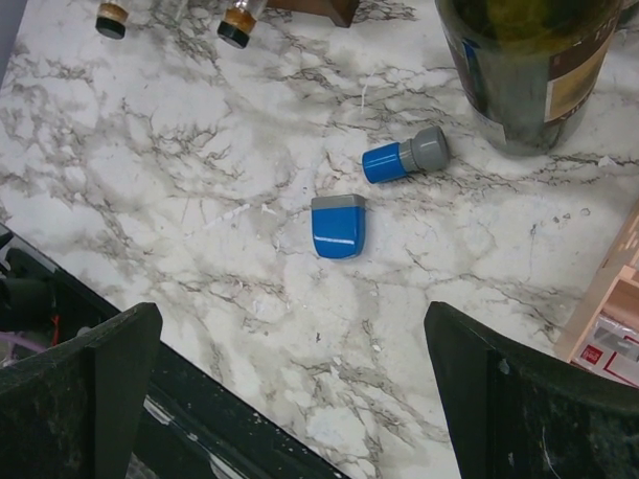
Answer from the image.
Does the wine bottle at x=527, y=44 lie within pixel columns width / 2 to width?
yes

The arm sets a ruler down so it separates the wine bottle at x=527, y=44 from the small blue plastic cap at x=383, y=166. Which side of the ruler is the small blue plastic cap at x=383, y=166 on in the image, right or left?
left

